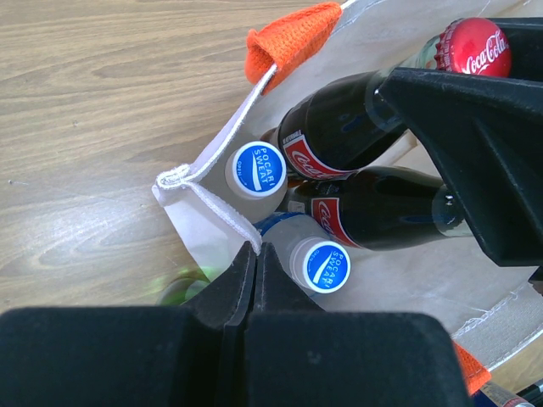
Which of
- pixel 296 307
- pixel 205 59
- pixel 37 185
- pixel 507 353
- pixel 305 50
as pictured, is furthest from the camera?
pixel 205 59

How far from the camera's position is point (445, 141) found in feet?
0.400

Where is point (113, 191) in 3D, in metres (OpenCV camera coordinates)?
(-0.166, -0.017, 0.342)

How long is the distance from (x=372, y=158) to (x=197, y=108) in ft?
0.780

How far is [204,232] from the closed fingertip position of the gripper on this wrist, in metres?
0.217

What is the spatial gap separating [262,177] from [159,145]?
222 millimetres

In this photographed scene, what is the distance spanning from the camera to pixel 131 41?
13.68 inches

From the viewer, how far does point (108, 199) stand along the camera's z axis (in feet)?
1.119

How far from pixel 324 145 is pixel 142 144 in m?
0.228

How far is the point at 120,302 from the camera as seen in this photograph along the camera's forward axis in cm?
34.5

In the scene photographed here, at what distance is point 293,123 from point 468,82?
0.438 ft

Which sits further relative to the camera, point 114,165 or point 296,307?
point 114,165

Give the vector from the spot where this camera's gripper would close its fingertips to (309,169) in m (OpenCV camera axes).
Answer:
(0.030, -0.045, 0.077)

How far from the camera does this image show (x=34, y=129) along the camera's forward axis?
321 mm

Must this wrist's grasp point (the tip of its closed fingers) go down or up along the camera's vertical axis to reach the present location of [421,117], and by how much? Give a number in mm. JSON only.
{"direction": "up", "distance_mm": 52}

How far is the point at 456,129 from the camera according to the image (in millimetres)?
114

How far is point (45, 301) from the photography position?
0.324m

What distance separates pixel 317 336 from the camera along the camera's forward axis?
3.1 cm

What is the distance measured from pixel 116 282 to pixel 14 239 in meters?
0.102

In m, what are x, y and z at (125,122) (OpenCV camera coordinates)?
(-0.155, -0.089, 0.346)

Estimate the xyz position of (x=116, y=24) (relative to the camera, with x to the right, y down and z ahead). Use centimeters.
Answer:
(-16.4, -19.2, 34.3)

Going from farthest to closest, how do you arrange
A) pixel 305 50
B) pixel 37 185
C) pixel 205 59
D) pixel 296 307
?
pixel 205 59, pixel 37 185, pixel 305 50, pixel 296 307

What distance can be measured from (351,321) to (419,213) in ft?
0.533

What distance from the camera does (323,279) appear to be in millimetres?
185

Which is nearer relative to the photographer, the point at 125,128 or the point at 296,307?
the point at 296,307

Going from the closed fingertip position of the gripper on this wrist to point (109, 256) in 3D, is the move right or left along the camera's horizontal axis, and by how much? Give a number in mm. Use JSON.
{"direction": "left", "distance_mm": 164}

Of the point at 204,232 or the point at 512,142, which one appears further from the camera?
the point at 204,232
